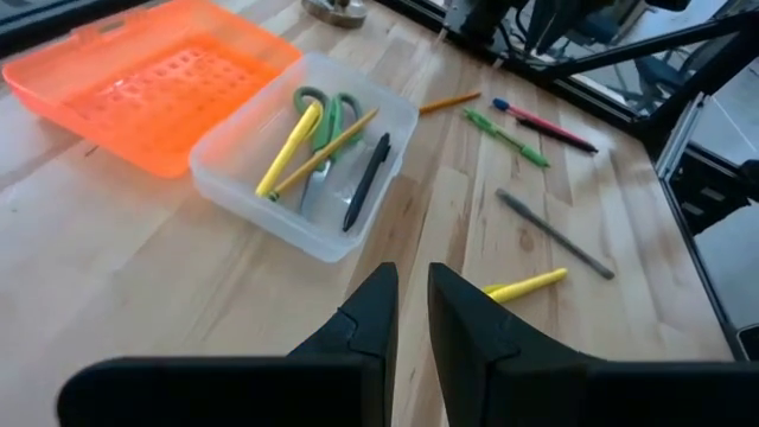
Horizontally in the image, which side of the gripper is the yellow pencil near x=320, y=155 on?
left
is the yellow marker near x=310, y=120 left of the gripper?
yes
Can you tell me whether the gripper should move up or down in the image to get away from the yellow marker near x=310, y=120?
down
